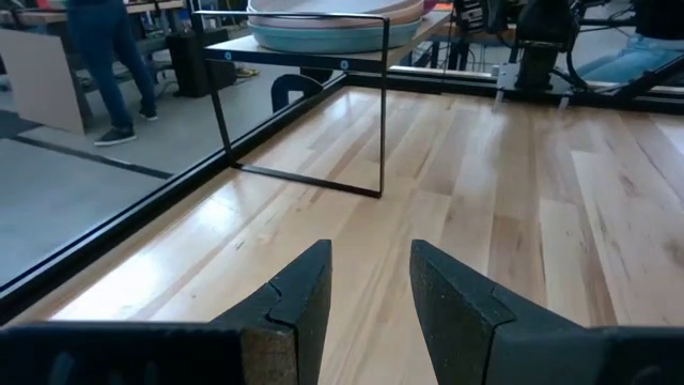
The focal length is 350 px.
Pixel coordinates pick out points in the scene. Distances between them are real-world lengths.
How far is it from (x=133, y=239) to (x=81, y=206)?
2041 mm

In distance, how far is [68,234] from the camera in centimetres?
172.3

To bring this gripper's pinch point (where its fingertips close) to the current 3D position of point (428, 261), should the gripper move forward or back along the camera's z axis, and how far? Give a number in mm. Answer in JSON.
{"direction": "back", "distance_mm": 22}

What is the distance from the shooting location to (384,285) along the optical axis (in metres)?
0.28

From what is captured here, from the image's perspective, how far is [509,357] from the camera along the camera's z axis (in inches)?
2.19

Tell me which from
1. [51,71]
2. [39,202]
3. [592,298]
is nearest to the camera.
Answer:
[592,298]

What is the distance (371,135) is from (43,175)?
103.24 inches

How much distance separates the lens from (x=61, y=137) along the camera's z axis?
2.75 metres

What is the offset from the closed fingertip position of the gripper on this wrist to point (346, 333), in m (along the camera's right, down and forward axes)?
(-0.008, 0.077, 0.131)

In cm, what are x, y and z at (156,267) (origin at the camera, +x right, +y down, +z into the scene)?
(-16.2, 6.3, 29.7)

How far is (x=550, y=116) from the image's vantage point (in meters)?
0.58

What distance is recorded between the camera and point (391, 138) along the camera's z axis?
51.2 centimetres

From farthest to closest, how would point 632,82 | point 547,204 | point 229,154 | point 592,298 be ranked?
point 632,82 → point 229,154 → point 547,204 → point 592,298

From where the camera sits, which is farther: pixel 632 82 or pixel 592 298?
pixel 632 82

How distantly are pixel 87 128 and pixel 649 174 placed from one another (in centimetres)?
350.6

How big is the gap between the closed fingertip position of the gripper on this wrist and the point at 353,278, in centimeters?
18.0

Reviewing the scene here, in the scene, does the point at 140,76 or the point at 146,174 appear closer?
the point at 146,174

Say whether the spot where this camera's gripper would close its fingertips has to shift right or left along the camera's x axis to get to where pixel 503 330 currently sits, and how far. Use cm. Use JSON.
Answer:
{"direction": "right", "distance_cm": 1.7}

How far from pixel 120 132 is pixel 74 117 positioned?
0.42m

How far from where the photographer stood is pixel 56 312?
259 millimetres

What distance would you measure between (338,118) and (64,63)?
295.5 cm

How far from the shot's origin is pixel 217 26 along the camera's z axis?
3.30 metres

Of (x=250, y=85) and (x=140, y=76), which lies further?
(x=250, y=85)

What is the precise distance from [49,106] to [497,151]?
3.57 meters

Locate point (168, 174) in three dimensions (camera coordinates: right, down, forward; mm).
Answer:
(-1126, -132, 2206)

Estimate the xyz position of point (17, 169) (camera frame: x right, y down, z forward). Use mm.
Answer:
(-2201, -175, 2310)

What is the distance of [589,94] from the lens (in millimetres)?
602
